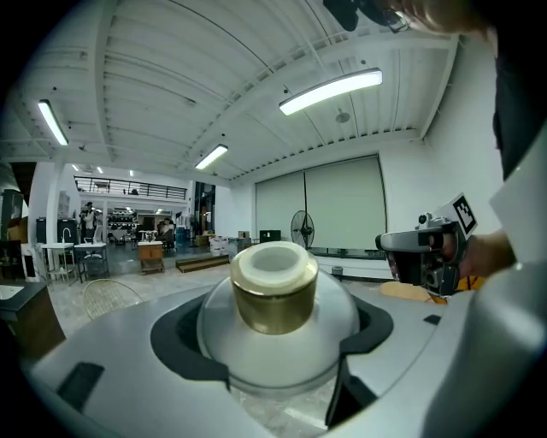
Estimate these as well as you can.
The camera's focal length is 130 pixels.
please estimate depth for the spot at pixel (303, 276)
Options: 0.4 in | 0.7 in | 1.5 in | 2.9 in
2.9 in
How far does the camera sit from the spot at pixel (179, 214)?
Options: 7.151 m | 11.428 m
7.151 m
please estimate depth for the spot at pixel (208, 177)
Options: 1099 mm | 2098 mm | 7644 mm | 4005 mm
4005 mm
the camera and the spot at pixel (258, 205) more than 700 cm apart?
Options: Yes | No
No
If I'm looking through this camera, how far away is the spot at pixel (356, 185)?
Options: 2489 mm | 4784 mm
2489 mm
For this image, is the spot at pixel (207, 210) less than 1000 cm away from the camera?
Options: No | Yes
Yes
